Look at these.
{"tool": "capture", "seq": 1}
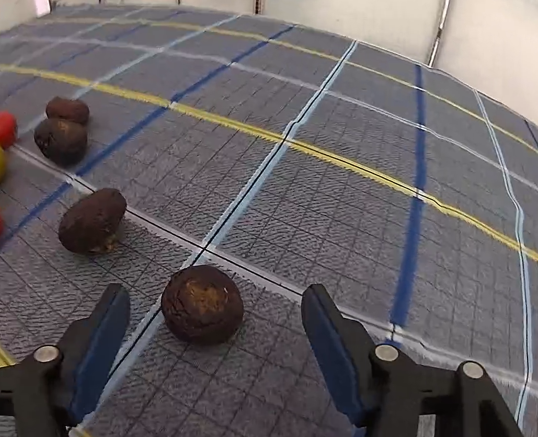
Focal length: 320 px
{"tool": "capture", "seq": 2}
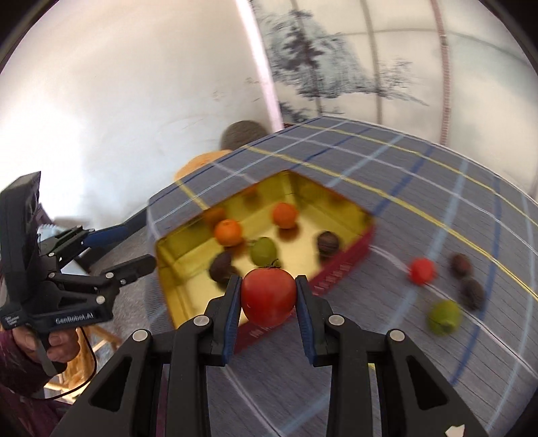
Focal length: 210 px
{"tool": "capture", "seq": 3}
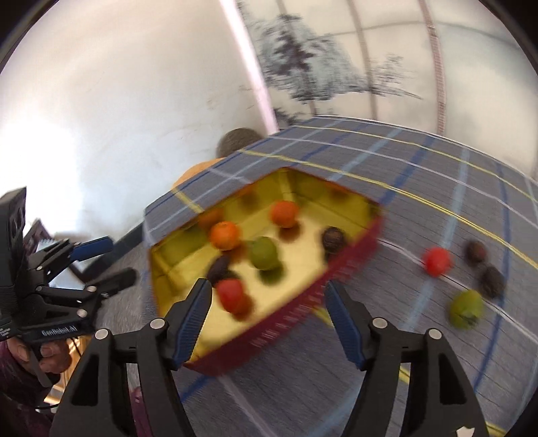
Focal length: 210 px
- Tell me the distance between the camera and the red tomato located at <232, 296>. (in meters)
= 0.186
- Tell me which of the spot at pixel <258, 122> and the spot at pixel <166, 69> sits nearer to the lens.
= spot at pixel <166, 69>
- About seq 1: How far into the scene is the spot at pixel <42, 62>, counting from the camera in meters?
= 0.318
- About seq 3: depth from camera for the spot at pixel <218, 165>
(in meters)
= 0.529
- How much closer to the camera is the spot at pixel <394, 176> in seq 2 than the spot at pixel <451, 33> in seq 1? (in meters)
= 0.267
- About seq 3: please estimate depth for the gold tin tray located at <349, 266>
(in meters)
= 0.178
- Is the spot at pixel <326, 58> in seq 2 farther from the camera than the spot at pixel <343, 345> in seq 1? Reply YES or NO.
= YES
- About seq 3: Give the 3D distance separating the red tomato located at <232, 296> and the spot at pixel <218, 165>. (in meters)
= 0.425
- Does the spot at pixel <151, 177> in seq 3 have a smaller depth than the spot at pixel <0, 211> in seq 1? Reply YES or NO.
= NO
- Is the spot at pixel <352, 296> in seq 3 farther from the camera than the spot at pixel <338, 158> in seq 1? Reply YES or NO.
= NO
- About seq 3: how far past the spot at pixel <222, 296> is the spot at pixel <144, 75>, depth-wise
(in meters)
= 0.814
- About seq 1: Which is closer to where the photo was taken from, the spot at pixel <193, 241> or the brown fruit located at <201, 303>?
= brown fruit located at <201, 303>
